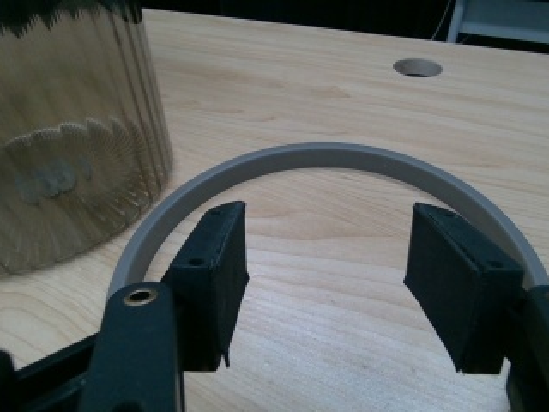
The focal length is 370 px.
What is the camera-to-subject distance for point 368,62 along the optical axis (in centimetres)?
39.9

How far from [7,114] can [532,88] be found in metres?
0.399

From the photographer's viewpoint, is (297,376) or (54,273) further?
(54,273)

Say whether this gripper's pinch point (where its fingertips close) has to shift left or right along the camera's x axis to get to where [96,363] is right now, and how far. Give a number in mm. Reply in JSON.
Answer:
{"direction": "left", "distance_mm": 40}

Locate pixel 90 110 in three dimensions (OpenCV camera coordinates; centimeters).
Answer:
(-9.1, -4.7, 18.9)

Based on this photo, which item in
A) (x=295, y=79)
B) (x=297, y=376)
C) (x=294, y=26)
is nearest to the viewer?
(x=297, y=376)

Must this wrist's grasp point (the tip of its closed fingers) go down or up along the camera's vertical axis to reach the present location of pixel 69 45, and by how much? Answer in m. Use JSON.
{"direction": "up", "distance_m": 0.078}

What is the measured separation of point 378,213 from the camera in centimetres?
22.7

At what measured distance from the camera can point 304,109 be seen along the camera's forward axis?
331mm

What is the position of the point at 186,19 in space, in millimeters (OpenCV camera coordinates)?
(-128, -271, 548)

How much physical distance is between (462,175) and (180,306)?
23.1cm

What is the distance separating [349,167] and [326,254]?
0.267ft

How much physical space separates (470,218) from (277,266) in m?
0.117

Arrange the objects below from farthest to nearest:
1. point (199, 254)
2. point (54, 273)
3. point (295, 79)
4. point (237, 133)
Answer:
point (295, 79)
point (237, 133)
point (54, 273)
point (199, 254)

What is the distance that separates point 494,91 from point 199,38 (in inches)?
13.87

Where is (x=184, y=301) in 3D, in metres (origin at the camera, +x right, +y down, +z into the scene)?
(-0.017, 0.018, 0.073)

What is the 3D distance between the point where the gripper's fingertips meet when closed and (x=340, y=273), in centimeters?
9.1

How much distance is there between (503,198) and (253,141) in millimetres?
182

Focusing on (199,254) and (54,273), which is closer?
(199,254)

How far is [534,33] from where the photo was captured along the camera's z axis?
144.2 centimetres

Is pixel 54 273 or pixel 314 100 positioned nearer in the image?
pixel 54 273

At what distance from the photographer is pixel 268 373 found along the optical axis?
16.0 cm

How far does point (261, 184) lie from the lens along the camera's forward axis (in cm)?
25.6

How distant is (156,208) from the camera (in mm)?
225

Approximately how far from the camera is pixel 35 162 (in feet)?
0.594

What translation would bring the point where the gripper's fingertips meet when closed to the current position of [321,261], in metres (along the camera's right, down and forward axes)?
(0.011, 0.024, 0.091)

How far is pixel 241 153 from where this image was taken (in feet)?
0.938
